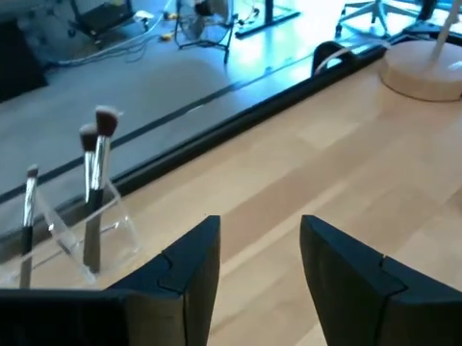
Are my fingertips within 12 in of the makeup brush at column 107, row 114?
yes
